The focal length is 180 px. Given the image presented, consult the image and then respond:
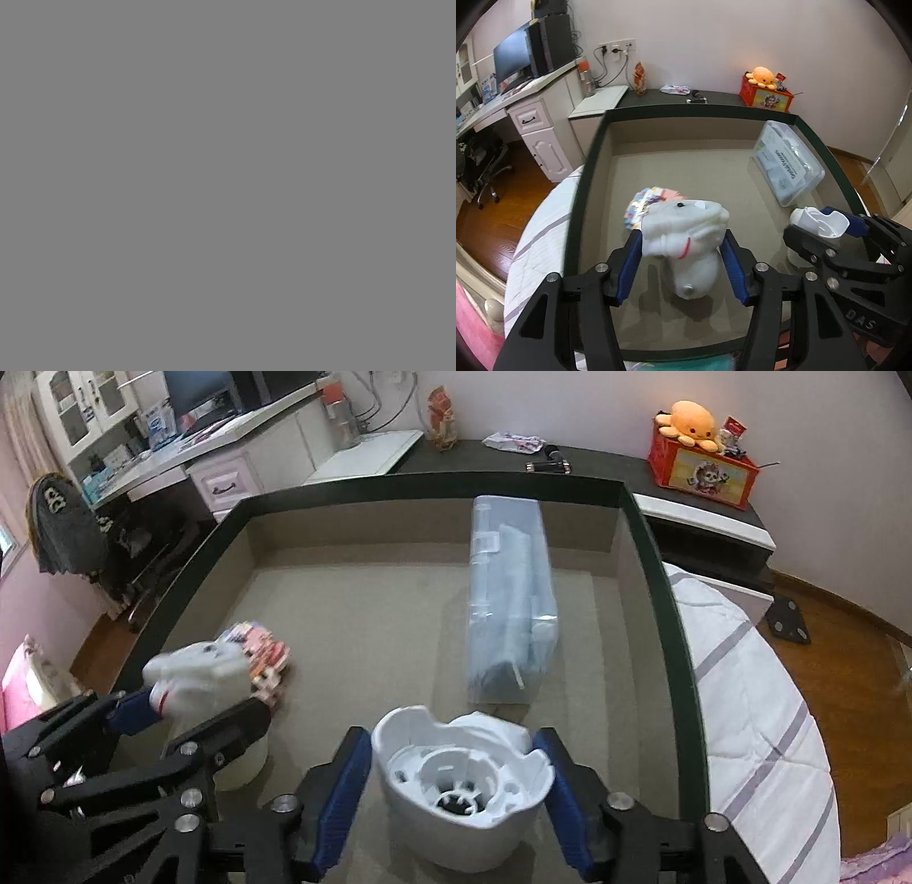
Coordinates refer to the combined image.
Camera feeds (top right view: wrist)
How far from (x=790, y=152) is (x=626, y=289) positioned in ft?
0.609

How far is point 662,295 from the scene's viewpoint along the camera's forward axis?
0.123 metres

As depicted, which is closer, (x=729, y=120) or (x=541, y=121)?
(x=729, y=120)

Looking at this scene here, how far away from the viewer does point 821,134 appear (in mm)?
1317

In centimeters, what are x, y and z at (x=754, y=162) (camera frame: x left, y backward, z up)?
(-9.9, -21.8, 3.4)

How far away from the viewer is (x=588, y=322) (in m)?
0.041

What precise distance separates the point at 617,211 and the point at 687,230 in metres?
0.103

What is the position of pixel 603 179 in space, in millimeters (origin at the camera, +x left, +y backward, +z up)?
(80, -174, 8)

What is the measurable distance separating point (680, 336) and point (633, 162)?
0.631ft

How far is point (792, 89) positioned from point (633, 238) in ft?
5.073

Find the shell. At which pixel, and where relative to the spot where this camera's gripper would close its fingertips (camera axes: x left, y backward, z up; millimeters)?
[824,222], offset (-117, 26, 7)

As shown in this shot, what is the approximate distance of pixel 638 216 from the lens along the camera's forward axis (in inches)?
5.40

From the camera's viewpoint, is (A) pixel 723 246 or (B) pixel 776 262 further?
(B) pixel 776 262

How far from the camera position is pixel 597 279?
2.51 inches

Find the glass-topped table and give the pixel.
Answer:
[655,165]

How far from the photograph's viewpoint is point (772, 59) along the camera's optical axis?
2.830 ft

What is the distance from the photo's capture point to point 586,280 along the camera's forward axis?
0.063 meters

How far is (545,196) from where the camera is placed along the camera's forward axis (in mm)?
1005

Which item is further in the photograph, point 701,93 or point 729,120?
point 701,93
